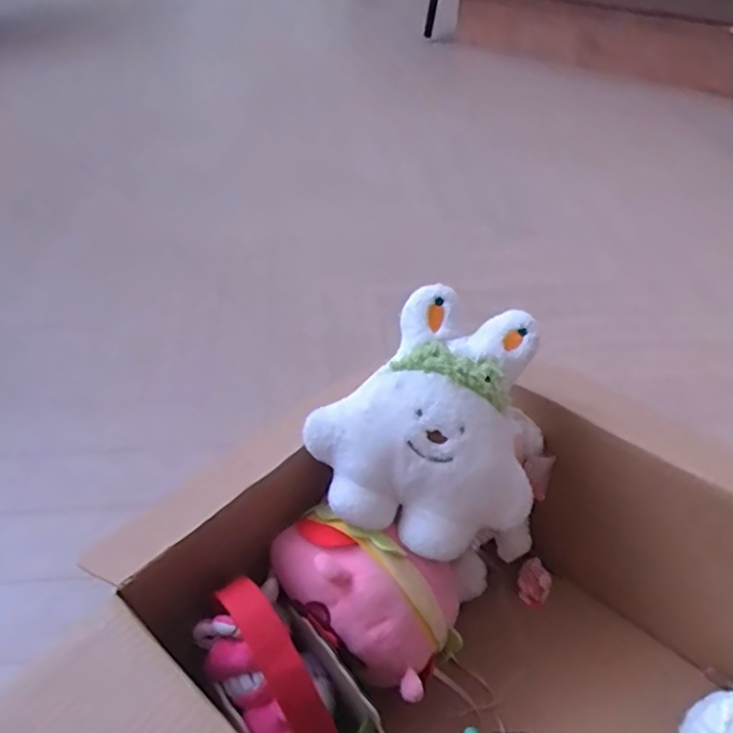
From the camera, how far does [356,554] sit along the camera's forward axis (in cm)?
56.7

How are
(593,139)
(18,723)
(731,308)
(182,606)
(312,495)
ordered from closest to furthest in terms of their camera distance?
(18,723), (182,606), (312,495), (731,308), (593,139)

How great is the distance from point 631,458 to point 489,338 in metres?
0.190

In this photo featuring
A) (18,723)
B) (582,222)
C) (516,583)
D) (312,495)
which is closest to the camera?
(18,723)

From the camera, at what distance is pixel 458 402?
542 millimetres

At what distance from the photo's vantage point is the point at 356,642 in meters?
0.560

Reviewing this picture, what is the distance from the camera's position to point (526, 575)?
73.1cm

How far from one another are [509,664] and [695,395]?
677mm

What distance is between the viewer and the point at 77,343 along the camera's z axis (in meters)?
1.020

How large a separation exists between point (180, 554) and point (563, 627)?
0.456m

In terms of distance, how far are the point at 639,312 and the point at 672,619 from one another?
754 millimetres

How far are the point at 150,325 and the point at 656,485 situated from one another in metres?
0.850

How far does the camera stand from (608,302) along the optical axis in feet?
4.246

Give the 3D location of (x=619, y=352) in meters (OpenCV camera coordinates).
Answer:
(0.498, -0.027, 1.209)

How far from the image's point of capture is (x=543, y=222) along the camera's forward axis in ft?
4.848

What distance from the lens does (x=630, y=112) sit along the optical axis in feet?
7.115

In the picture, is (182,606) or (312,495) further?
(312,495)

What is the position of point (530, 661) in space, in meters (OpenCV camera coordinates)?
(0.187, 0.336, 0.699)

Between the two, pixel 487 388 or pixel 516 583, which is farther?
pixel 516 583

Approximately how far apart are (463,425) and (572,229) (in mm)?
1072

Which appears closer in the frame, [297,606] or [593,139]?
[297,606]

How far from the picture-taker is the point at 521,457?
0.630m

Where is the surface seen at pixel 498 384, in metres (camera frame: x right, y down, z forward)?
(0.120, 0.017, 0.557)
